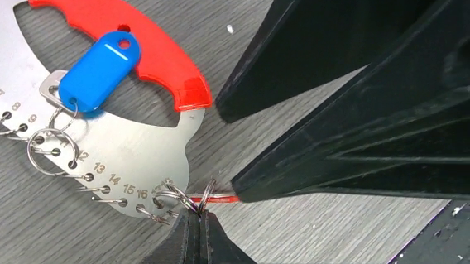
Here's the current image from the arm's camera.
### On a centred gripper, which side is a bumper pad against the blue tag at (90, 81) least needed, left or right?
right

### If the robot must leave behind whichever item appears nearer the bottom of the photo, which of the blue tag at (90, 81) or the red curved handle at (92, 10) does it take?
the red curved handle

